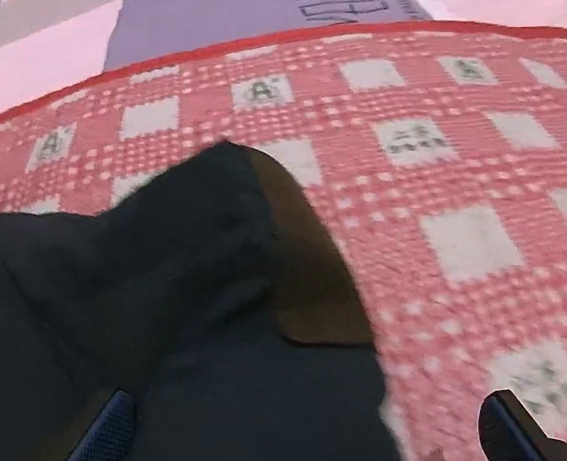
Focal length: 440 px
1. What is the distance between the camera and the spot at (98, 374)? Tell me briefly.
The spot at (98, 374) is at a depth of 5.8 inches.
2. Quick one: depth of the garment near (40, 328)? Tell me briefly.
The garment near (40, 328) is at a depth of 6.0 inches.
